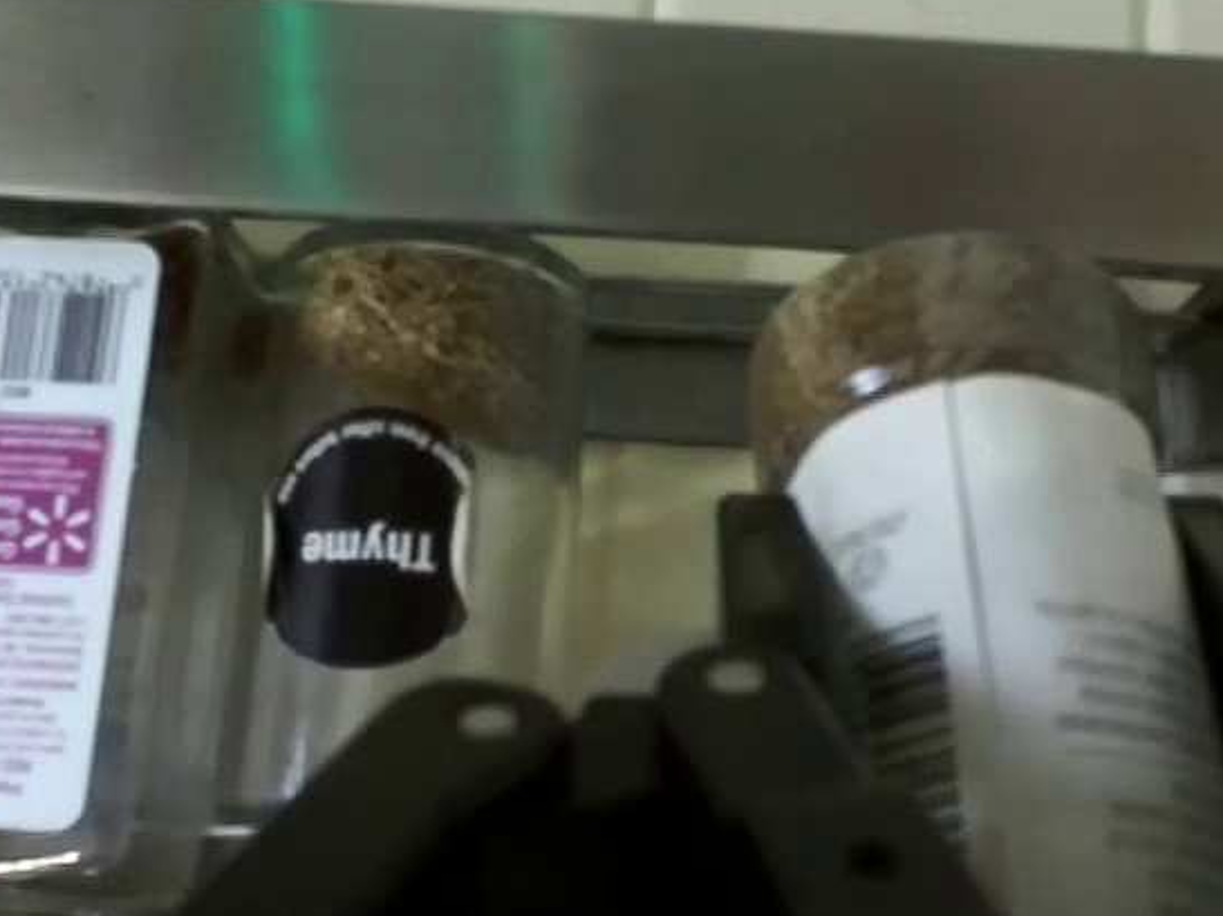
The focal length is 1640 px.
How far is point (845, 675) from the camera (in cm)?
14.5
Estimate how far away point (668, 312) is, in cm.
24.7
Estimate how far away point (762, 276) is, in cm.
24.1
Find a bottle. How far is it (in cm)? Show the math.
Location: (957, 449)
Edges: (849, 645), (1180, 578)
Size in pixels = sqrt((1180 - 849)^2 + (645 - 578)^2) = 338 px
True size: about 3.0 cm
Distance = focal length * true size / size in pixels = 1640 * 3.0 / 338 = 14.6 cm
